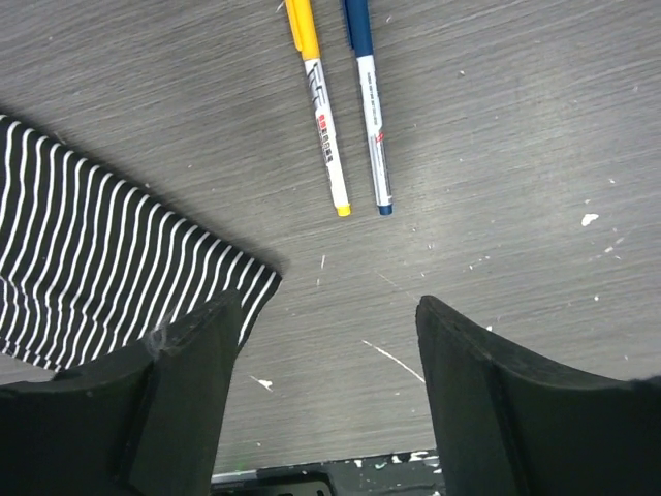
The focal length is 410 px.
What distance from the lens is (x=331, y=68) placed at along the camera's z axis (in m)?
0.25

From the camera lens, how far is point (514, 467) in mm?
71

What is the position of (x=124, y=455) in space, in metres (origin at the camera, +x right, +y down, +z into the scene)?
(-0.038, 0.037, 0.073)

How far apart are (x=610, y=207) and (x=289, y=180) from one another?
0.22 meters

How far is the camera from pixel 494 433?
81 millimetres

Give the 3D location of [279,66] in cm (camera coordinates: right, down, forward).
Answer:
(-3.2, -11.4, 25.2)

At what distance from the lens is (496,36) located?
0.770 ft

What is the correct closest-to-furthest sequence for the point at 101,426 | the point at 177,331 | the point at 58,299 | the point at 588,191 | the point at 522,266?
the point at 101,426 < the point at 177,331 < the point at 588,191 < the point at 522,266 < the point at 58,299

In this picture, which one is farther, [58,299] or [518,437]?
[58,299]

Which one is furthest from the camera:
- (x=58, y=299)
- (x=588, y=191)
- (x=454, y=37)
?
(x=58, y=299)

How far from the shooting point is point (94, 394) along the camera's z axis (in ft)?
0.21

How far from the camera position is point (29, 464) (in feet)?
0.17

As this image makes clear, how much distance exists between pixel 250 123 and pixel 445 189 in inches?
5.40

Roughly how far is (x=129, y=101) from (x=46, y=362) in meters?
0.25

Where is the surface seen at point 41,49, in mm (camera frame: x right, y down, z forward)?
(-188, -130, 260)

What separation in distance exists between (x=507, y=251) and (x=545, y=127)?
85 mm

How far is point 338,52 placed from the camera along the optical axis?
0.24 m

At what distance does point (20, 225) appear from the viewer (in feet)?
0.98

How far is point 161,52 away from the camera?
255 mm

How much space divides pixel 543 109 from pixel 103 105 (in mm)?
286

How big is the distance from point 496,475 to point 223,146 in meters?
0.25

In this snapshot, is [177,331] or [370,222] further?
[370,222]

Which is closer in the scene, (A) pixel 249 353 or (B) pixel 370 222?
(B) pixel 370 222
